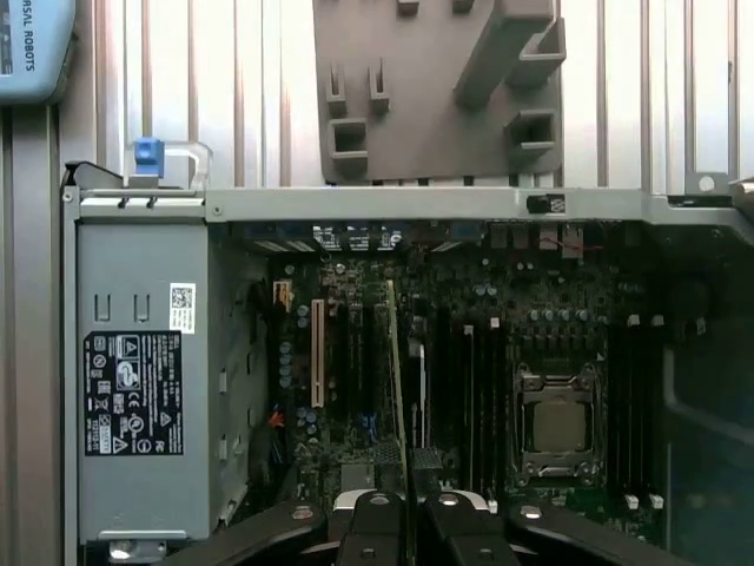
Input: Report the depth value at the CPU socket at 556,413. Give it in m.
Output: 0.38
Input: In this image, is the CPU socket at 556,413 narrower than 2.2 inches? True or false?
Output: False.
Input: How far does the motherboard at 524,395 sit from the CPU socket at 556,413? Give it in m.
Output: 0.03
